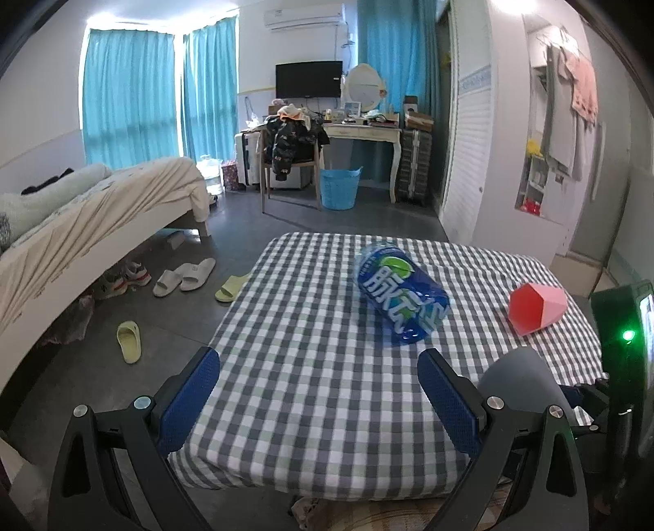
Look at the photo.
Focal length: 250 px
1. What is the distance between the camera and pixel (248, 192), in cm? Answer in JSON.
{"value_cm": 248.9}
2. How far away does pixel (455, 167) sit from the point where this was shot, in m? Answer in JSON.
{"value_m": 1.469}
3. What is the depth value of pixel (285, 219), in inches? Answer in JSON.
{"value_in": 72.8}
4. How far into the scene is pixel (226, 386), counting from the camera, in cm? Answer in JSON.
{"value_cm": 20.7}
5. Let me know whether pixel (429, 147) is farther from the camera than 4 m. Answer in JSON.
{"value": false}
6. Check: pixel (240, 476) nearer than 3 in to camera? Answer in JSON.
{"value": false}
